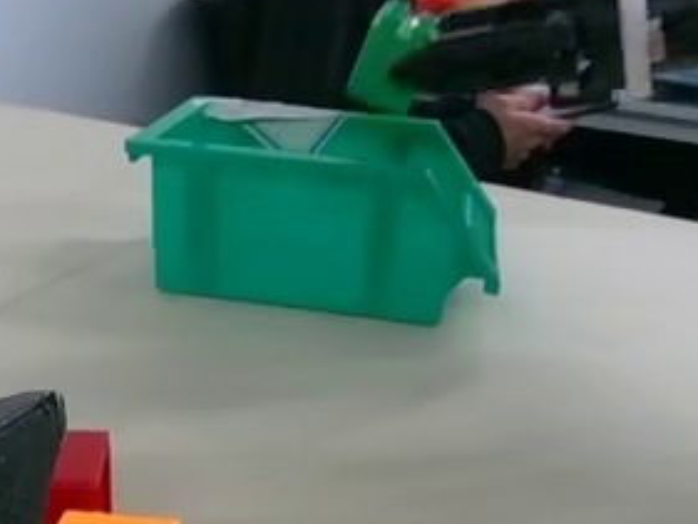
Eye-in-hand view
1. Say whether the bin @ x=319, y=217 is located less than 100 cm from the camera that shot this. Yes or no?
yes
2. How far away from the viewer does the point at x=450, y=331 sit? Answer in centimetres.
44.3 cm
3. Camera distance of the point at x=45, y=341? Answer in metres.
0.407 m
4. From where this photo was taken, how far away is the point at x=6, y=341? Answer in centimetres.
40.4 cm
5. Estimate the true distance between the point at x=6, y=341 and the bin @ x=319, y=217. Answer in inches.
5.7 in
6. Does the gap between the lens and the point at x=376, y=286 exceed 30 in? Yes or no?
no
